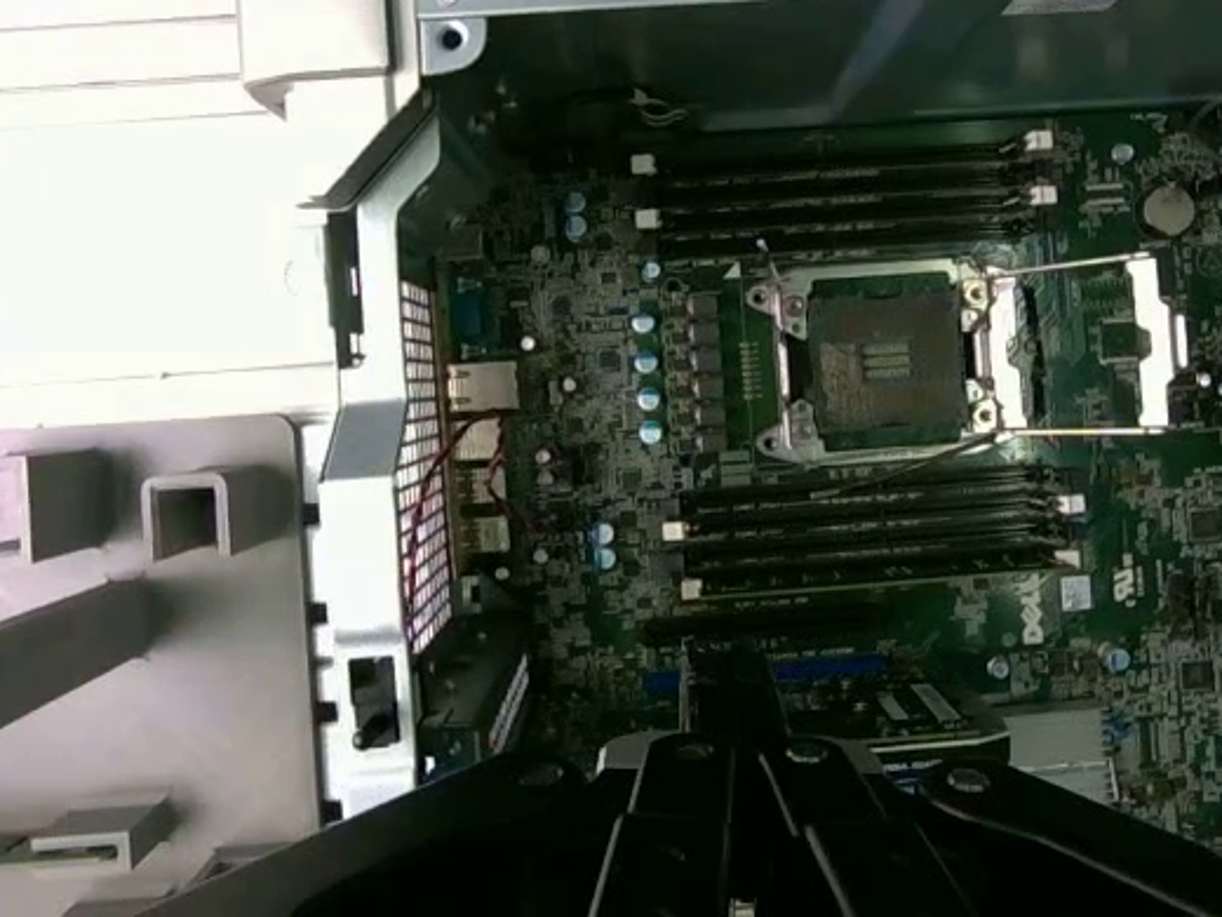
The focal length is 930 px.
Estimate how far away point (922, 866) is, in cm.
8.6
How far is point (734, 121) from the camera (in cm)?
34.8
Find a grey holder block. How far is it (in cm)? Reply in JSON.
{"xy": [217, 506], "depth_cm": 32.7}
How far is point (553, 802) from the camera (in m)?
0.102
